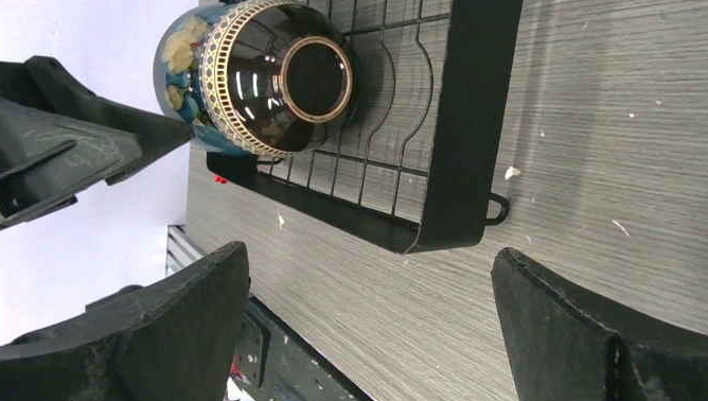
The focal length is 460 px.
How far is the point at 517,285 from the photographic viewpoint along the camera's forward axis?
0.398 ft

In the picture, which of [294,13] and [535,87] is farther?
[294,13]

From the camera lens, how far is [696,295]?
0.18 meters

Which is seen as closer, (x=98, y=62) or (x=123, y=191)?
(x=98, y=62)

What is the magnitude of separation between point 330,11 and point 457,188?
21.8 cm

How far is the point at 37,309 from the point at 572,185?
0.80 m

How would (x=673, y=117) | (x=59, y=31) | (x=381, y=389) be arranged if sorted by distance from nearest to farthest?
(x=673, y=117), (x=381, y=389), (x=59, y=31)

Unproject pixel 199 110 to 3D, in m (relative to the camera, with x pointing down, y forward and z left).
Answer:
(-0.064, 0.331, 0.109)

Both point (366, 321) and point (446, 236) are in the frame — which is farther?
point (366, 321)

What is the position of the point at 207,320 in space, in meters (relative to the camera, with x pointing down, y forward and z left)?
(0.029, 0.114, 0.036)

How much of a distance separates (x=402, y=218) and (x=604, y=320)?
0.787ft

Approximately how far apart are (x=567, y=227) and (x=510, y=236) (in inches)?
1.37

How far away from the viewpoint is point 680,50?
180 mm

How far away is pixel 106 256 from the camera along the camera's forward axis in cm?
76.9

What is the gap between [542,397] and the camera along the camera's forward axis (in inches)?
4.05

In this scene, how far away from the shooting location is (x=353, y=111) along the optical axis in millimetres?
328

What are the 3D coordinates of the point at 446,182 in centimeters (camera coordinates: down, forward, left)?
(-0.8, 21.1, -4.3)

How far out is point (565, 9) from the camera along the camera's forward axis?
8.73 inches

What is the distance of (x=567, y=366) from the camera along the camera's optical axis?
0.294 feet

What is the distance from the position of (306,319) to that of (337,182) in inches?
5.42

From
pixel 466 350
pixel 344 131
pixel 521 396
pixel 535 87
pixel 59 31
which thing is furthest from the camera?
pixel 59 31

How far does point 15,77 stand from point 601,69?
351mm

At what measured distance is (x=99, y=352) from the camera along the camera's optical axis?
7.1 cm
